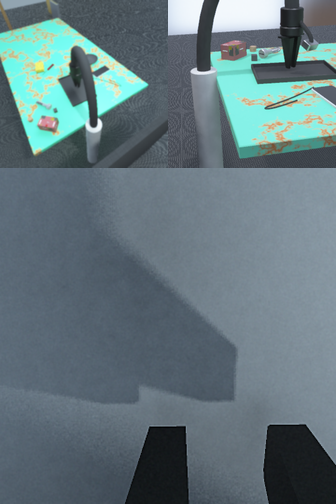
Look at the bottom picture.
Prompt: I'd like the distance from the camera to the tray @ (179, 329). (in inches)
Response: 4.1 in

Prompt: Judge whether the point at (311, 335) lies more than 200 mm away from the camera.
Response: No

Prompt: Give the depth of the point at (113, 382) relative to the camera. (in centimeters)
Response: 11.2 cm

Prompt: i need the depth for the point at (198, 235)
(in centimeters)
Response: 9.5 cm

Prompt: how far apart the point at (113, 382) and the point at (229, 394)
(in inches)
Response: 1.1 in

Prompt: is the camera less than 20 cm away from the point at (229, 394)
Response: Yes

